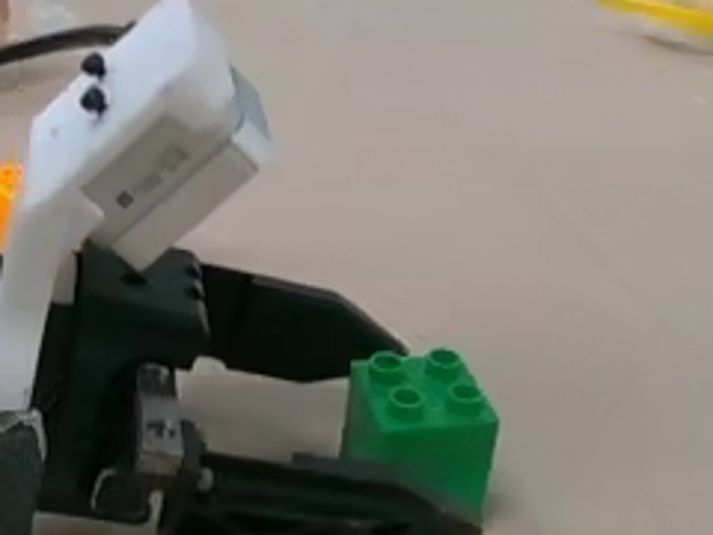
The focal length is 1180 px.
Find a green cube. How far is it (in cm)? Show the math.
Position in the image: (426, 426)
Opposite edges: (346, 417), (495, 441)
Span in the image = sqrt((495 - 346)^2 + (441 - 417)^2) = 151 px
True span: about 3.7 cm
Depth = focal length * true span / span in the image = 1180 * 3.7 / 151 = 28.9 cm
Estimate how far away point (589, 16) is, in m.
0.720
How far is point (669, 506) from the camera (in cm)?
31.5
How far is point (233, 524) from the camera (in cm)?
25.0
